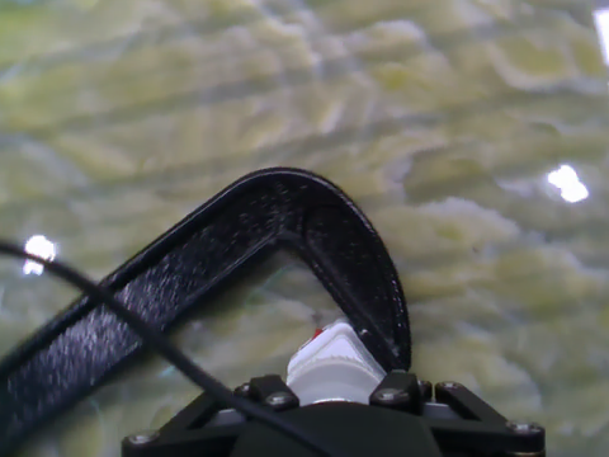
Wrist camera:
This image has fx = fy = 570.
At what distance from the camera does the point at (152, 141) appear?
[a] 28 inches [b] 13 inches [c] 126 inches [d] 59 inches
b
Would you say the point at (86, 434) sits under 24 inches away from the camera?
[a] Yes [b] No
a
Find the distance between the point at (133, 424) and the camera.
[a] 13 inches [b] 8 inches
a
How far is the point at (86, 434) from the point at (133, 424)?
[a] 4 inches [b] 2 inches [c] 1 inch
c
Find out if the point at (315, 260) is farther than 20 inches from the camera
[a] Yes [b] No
b
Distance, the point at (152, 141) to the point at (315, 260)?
5 inches
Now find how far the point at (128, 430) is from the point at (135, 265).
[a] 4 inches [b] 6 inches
a
